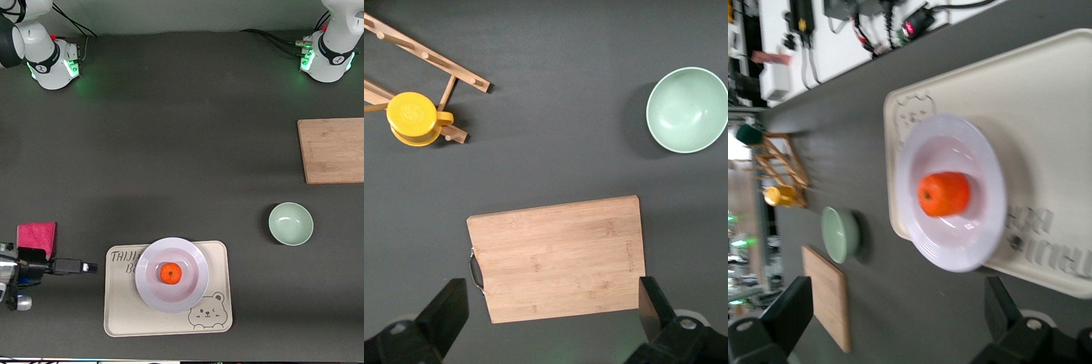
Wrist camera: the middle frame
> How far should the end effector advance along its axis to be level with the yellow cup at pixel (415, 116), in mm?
282mm
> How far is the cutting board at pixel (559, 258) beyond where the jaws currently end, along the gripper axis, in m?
0.408m
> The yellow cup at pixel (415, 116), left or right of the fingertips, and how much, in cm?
22.4cm left
